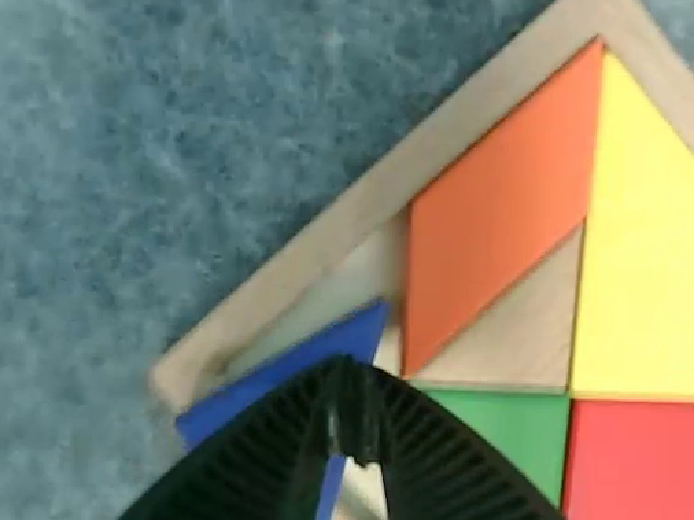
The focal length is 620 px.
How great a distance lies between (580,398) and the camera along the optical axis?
12.4 cm

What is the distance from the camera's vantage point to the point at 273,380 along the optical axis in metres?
0.124

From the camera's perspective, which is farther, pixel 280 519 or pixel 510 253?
pixel 510 253

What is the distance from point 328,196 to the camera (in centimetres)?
12.9

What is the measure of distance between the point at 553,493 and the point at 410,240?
61 mm

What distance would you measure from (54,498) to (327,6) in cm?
11.7

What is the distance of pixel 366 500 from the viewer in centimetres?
13.5

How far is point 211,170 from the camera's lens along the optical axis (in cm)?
12.9

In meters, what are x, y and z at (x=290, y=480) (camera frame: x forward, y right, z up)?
(0.093, -0.008, -0.033)

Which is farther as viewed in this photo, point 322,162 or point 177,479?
point 322,162

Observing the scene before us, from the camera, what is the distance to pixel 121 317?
132 millimetres

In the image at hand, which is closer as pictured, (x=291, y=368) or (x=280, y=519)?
(x=280, y=519)

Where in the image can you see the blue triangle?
(283,375)

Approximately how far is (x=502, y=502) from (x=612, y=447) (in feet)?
0.171

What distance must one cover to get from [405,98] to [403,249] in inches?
1.22

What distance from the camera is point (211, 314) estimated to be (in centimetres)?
12.8

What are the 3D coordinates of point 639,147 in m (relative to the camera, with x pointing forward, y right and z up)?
(0.118, 0.058, 0.022)

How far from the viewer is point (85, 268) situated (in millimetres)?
131
